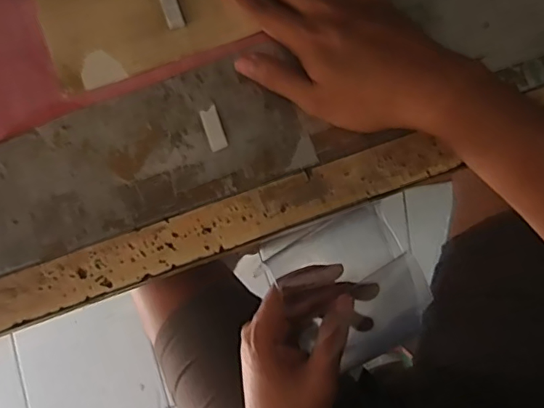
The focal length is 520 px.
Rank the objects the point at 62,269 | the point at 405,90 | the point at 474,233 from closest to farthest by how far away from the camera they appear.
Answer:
the point at 405,90
the point at 62,269
the point at 474,233

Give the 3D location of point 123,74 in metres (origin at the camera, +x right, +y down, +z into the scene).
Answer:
(-0.110, -0.097, 0.378)

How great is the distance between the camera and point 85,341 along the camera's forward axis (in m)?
1.221

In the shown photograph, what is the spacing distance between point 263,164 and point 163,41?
12.1 cm

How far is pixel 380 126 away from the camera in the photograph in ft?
1.125

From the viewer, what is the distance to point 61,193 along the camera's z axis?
1.187 ft

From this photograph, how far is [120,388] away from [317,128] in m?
1.059

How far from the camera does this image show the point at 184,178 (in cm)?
36.6

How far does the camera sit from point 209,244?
1.189 feet

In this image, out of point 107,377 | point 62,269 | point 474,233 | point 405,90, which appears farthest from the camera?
point 107,377

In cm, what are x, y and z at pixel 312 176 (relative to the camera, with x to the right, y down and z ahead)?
(2.9, -2.0, 37.2)

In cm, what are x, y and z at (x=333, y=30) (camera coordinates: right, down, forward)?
(4.1, -11.6, 34.0)

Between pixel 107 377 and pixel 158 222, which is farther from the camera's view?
pixel 107 377

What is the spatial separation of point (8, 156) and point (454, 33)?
34.1cm

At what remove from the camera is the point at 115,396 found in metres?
1.228

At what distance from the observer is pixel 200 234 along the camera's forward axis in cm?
36.3

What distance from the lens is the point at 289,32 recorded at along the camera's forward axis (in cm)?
35.3

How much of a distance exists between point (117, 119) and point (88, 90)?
0.032 metres

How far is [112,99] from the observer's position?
0.375 metres

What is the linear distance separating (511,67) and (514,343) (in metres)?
0.315

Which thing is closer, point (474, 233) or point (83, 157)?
point (83, 157)

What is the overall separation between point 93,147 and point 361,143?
0.634 feet

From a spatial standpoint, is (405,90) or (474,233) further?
(474,233)
